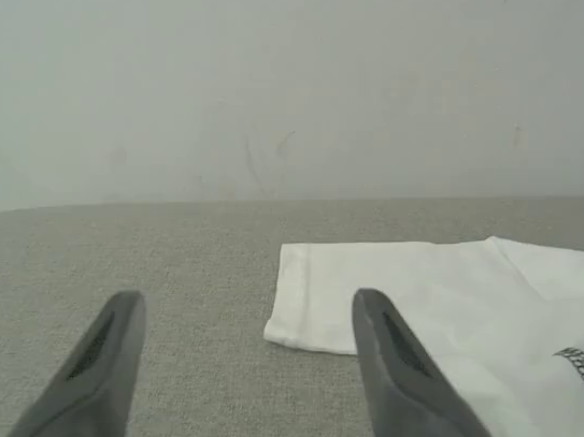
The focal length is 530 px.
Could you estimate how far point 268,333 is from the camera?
0.254m

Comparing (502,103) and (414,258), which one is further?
(502,103)

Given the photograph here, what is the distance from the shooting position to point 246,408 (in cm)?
21.8

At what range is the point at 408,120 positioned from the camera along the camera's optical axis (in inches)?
20.97

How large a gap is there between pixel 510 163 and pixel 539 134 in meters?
0.037

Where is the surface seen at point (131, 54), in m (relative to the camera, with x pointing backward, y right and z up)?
(-0.525, -0.158, 0.161)

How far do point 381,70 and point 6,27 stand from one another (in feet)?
1.208

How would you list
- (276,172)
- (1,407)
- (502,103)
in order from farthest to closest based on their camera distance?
(276,172), (502,103), (1,407)

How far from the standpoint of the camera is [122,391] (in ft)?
0.269

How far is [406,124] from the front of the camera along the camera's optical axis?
0.534m

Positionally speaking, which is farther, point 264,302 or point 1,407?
point 264,302

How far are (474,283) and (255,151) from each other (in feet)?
1.084

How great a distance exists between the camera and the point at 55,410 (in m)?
0.070

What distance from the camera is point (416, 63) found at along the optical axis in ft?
1.661

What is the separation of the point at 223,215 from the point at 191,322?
0.128 m

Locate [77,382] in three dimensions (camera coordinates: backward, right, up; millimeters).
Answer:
(-76, -32, -25)

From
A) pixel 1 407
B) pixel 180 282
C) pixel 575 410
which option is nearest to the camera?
pixel 575 410

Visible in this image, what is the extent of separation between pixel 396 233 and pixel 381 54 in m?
0.229

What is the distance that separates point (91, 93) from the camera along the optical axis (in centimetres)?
54.7

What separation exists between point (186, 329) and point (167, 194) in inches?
13.76

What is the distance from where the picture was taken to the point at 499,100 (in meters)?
0.515

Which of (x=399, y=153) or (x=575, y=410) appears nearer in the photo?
(x=575, y=410)

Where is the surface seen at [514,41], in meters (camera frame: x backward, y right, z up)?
(-0.489, 0.198, 0.157)
